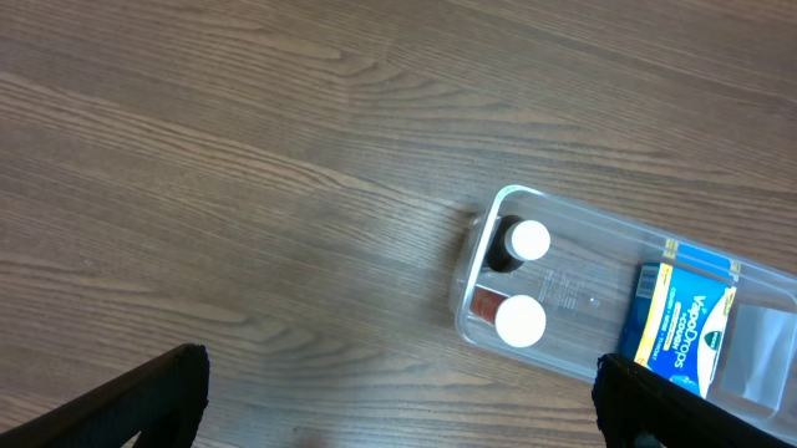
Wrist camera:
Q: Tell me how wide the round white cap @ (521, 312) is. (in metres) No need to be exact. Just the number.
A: 0.03
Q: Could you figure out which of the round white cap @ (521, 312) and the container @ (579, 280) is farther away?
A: container
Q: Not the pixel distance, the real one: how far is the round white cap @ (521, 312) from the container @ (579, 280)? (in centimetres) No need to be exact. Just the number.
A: 18
